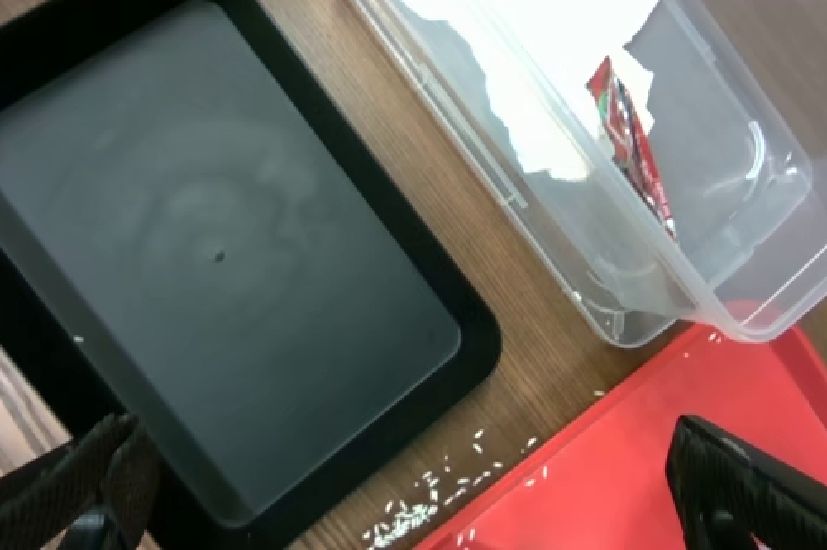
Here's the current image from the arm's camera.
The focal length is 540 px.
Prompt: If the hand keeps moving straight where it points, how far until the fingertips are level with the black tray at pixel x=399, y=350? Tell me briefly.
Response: 177mm in the pointing direction.

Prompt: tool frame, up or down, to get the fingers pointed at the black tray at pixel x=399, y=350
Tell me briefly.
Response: It's down in the gripper's frame.

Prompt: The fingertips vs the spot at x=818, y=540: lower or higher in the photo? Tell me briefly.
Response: The fingertips are higher in the photo.

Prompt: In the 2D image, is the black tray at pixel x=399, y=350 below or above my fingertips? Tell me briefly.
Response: The black tray at pixel x=399, y=350 appears above the fingertips in the 2D image.

